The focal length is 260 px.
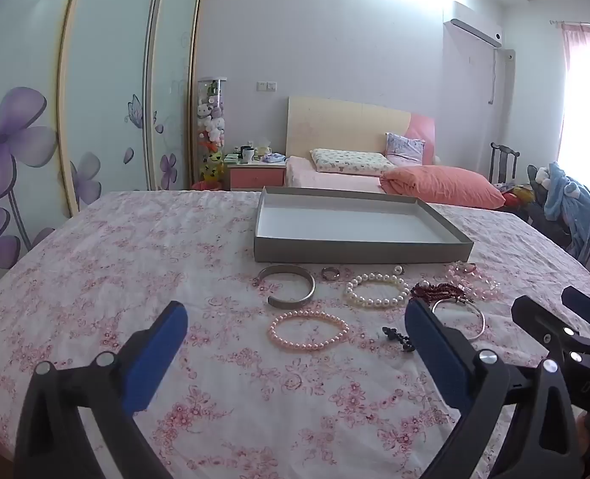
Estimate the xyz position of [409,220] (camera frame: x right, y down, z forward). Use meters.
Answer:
(0.223, -0.035, 0.476)

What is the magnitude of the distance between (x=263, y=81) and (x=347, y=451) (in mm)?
2434

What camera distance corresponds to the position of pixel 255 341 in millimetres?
215

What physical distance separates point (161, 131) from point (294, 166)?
3.409 ft

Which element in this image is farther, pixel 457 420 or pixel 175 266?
pixel 175 266

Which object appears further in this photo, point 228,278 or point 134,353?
point 228,278

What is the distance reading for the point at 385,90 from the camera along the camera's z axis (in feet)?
6.869

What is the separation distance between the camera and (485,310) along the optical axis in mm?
251

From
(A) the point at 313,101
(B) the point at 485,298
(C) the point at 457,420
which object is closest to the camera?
(C) the point at 457,420

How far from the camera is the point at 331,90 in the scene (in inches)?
81.80

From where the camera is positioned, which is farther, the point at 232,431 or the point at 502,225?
the point at 502,225

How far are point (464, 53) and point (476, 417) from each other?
3.320 meters

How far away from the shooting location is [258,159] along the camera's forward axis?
2.094 metres

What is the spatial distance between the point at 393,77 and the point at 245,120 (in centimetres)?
147.6

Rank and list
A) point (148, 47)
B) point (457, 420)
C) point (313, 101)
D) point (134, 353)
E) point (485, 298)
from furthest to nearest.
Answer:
1. point (313, 101)
2. point (148, 47)
3. point (485, 298)
4. point (457, 420)
5. point (134, 353)

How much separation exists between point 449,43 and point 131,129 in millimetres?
3038

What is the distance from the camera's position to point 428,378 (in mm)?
180

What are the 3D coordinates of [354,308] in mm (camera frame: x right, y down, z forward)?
(62, 72, 262)

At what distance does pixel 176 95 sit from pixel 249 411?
2.149 metres

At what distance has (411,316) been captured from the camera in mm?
102

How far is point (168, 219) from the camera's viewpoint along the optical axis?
0.416m

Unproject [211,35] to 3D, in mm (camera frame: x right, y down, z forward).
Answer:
(-755, -1812, 1726)

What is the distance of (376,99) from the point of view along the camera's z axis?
6.989 feet
